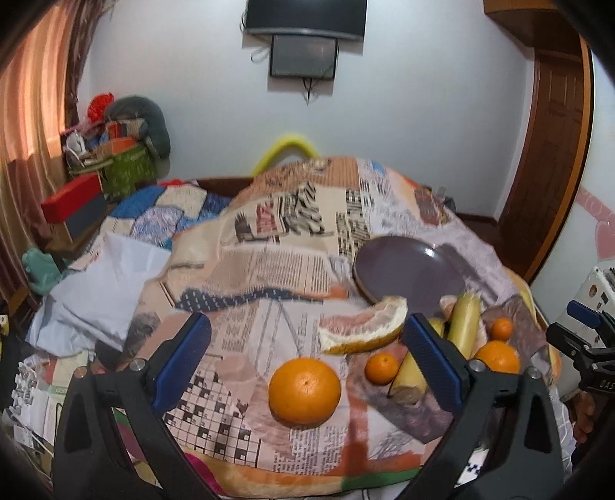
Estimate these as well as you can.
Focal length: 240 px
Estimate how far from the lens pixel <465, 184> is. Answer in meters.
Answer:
~1.718 m.
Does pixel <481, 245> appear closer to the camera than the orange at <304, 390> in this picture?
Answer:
No.
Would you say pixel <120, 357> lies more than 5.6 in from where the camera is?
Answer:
Yes.
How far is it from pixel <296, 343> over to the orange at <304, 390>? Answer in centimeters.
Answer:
~7.8 cm.
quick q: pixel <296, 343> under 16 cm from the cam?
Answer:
No.
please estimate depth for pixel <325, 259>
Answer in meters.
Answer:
~0.365 m.
